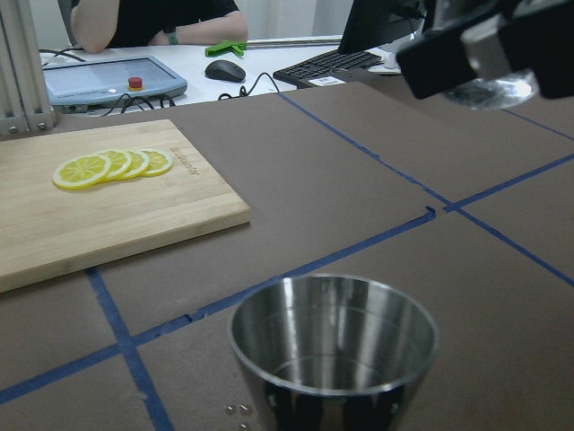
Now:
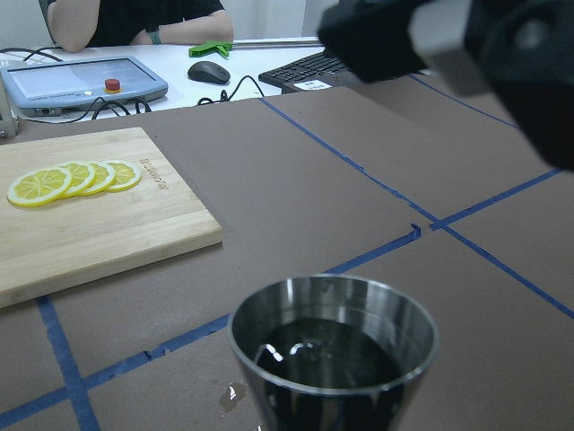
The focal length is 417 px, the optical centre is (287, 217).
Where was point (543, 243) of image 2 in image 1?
[554, 225]
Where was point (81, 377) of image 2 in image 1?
[130, 336]
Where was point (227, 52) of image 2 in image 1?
[242, 51]
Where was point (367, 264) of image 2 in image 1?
[383, 243]
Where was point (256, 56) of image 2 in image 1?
[270, 54]
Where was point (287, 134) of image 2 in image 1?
[305, 125]
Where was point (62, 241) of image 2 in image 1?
[105, 219]
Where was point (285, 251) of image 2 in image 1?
[308, 230]
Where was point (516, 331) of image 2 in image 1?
[527, 302]
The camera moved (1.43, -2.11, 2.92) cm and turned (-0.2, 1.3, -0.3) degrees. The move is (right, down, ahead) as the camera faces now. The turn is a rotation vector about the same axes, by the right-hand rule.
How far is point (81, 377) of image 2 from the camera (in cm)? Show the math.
Same point in image 1: (130, 336)
Lens distortion: small
Without the rotation = (130, 336) rotated by (0.2, -1.3, 0.3) degrees = (119, 335)
Shift in y = 335 - 377 = -42 px
Pixels from centre = 335 - 217 = 118 px
Depth = (focal length · move down - pixels from centre · move ahead) / shift = (417 · (-2.11) - 118 · 2.92) / (-42) = (-879.87 - 344.56) / (-42) = -1224.43 / (-42) = 29.2 cm
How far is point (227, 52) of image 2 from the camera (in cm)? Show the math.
Same point in image 1: (242, 51)
Lens distortion: small
Without the rotation = (242, 51) rotated by (0.2, -1.3, 0.3) degrees = (233, 49)
Shift in x = 233 - 227 = 6 px, too small to triangulate
Estimated depth ≈ 122.7 cm
